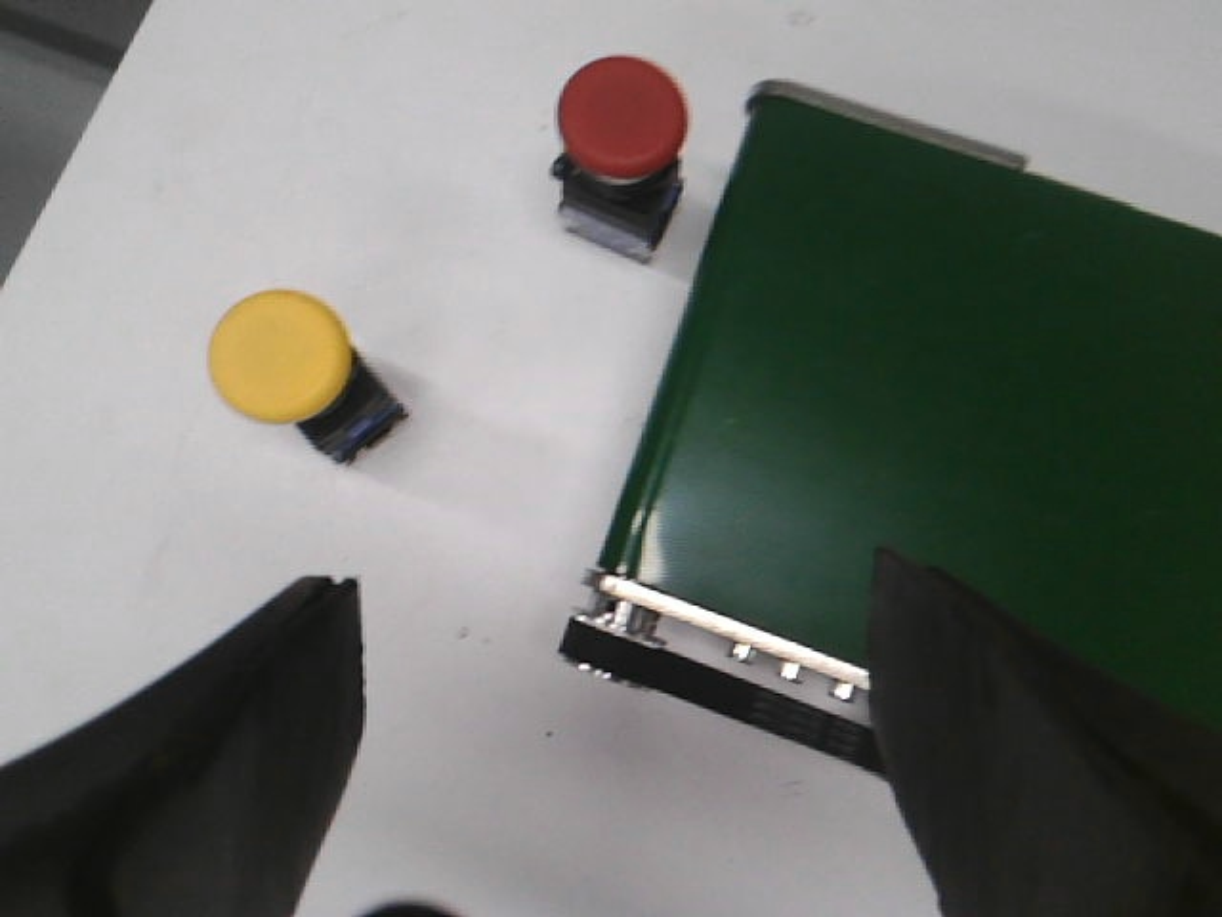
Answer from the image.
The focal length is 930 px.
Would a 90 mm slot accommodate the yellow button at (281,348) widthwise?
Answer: Yes
